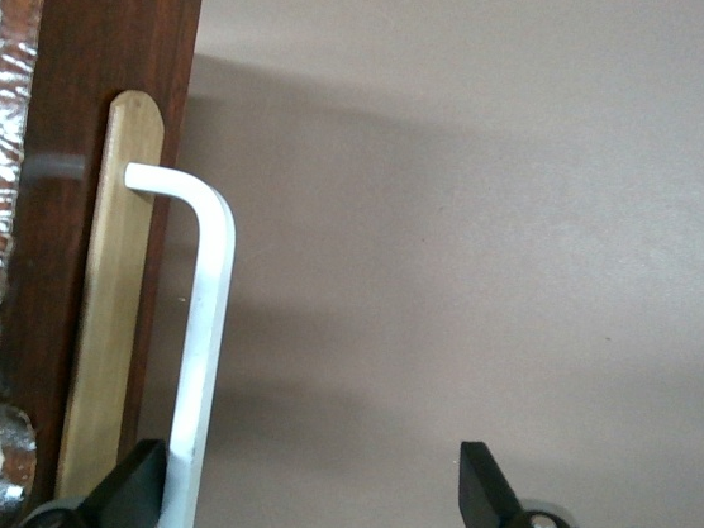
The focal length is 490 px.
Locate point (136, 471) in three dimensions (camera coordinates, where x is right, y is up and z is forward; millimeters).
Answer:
(-57, -55, 126)

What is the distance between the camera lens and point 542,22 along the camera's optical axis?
0.276 m

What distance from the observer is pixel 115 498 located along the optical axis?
0.114m

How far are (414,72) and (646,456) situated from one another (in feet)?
0.817

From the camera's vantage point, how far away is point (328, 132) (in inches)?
11.31

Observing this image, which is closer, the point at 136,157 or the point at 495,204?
the point at 136,157

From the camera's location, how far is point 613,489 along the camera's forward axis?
0.266 metres

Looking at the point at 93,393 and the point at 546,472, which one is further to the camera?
the point at 546,472

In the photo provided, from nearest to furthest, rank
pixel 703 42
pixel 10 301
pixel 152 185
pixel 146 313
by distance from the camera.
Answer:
pixel 10 301 < pixel 152 185 < pixel 146 313 < pixel 703 42

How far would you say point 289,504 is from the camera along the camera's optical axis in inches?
11.22

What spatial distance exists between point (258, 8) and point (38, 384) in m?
0.250

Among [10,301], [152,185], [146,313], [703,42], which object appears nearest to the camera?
[10,301]

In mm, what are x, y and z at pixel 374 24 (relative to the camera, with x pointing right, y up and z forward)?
(13, 137, 286)

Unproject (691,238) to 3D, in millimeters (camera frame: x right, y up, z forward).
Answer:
(184, 14, 266)

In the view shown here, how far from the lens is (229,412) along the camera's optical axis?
0.290 metres

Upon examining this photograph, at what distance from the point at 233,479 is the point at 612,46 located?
32.8 cm

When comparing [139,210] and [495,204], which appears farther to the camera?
[495,204]

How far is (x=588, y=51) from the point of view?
0.897 feet

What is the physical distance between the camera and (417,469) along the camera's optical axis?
27.8cm

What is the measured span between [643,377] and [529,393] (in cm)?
6.1

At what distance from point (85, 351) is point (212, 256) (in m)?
0.045

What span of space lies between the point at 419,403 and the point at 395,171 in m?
0.133

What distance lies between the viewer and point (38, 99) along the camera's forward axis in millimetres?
110
